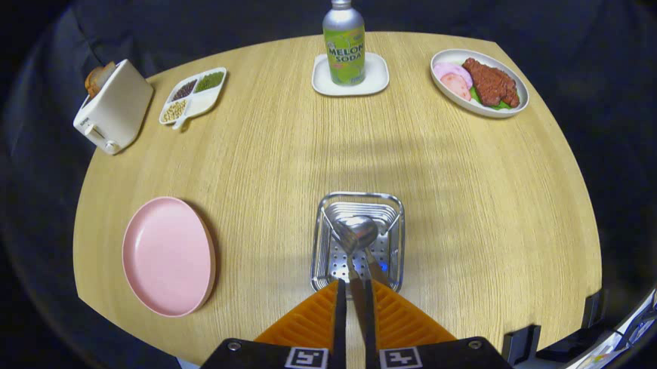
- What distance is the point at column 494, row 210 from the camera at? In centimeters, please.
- 26.9 centimeters.
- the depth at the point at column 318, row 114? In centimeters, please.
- 38.4 centimeters.
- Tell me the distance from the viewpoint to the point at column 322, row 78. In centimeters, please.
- 41.9 centimeters.
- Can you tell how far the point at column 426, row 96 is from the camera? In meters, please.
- 0.370 meters.
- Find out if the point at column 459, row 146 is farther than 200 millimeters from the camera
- Yes.
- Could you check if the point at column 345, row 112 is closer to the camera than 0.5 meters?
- Yes.
